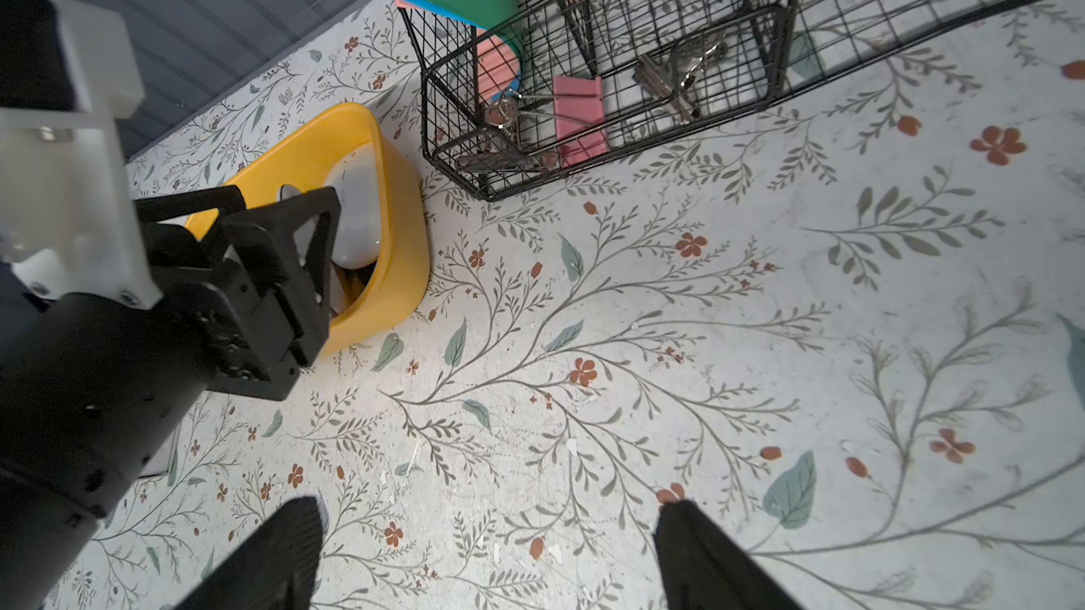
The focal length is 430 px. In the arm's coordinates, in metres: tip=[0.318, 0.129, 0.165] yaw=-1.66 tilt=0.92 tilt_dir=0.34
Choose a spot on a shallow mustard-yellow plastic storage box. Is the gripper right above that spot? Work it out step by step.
Shallow mustard-yellow plastic storage box: pixel (301, 160)
Where the gripper would land: (637, 475)
Gap right in the picture ≈ -0.231 m
Gap up in the picture ≈ 0.217 m
Picture right, in the arm's axes = (cos(yaw), sin(yaw)) = (cos(-1.66), sin(-1.66)) = (-0.089, -0.996)
Picture up, in the arm's axes = (-sin(yaw), cos(yaw)) = (0.996, -0.089)
Move = gap right × picture right + gap up × picture up = -0.231 × (-0.089, -0.996) + 0.217 × (0.996, -0.089) = (0.237, 0.211) m
Goal = tip + move = (0.318, 0.129) + (0.237, 0.211) = (0.555, 0.340) m
Length of the move = √(0.237² + 0.211²) = 0.317 m
Lined up (within 0.02 m)? 0.317 ≥ 0.02, so no
